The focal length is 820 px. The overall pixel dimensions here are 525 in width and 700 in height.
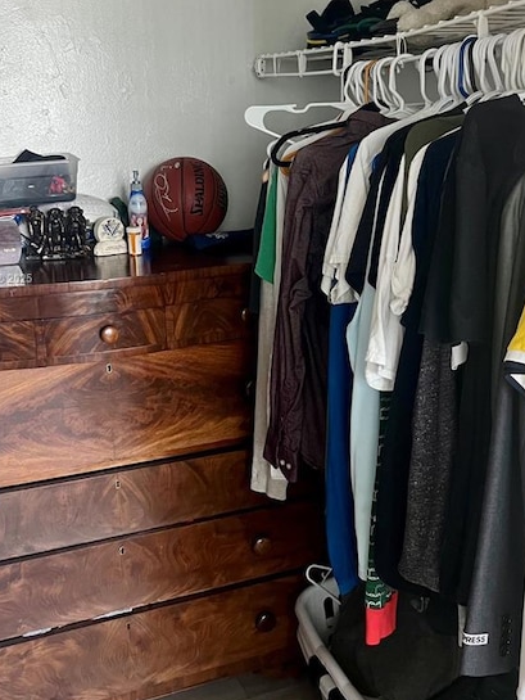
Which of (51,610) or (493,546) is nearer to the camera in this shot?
(493,546)

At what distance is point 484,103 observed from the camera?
121 centimetres

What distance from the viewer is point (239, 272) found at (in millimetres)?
1941

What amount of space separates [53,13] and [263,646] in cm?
178

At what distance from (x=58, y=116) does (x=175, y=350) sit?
2.63 ft

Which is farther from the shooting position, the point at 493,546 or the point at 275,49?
the point at 275,49

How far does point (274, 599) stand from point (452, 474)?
104cm

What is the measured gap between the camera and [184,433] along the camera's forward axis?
6.56 ft

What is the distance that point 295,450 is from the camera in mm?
1755

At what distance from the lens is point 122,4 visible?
2226 mm

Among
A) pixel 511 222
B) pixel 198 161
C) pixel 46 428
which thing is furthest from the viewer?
pixel 198 161

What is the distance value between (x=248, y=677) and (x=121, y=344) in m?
1.02

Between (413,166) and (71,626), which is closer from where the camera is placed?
(413,166)

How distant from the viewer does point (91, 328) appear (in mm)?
1841

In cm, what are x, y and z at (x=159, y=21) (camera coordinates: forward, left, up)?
(227, 29, 94)

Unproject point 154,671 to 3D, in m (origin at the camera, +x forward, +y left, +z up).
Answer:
(2.07, 0.26, -0.78)

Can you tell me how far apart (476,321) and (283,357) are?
611 mm

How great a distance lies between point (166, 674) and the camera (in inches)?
82.2

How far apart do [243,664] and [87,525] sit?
1.90 ft

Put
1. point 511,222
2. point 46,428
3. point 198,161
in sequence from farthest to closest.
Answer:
point 198,161
point 46,428
point 511,222

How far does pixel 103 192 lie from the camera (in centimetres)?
232

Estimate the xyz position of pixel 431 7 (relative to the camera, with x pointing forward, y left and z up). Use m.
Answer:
(1.70, -0.37, 0.74)

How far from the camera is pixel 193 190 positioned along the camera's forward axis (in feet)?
7.22
